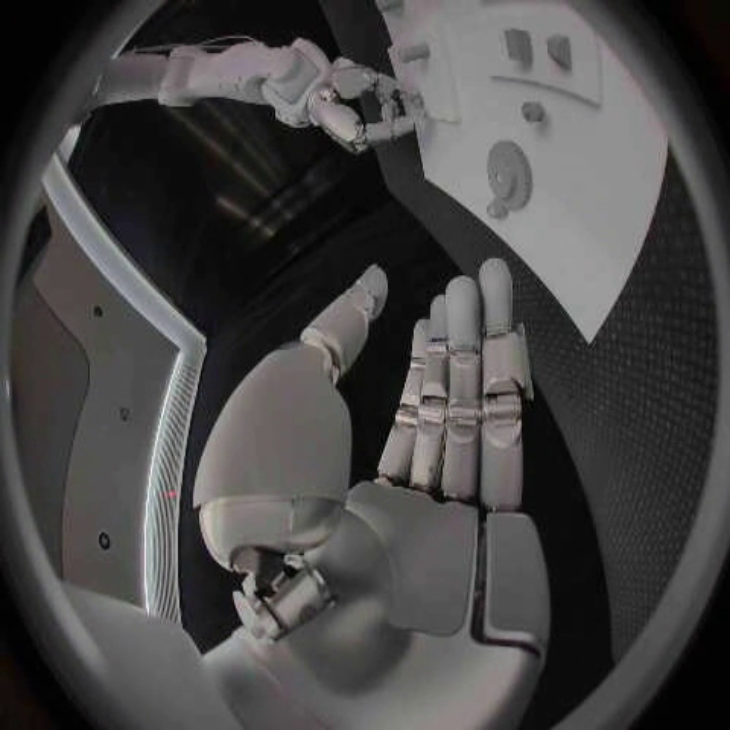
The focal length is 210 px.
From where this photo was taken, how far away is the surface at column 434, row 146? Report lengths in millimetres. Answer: 269 millimetres, roughly.
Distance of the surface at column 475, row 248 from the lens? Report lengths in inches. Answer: Its depth is about 12.0 inches.
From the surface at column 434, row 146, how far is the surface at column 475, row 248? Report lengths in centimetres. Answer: About 15.9 centimetres, straight-line.
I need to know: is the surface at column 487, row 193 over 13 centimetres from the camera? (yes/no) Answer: Yes.
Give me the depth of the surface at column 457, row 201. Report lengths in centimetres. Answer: The depth is 29.0 centimetres.
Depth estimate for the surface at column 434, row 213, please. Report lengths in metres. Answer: About 0.408 metres from the camera.
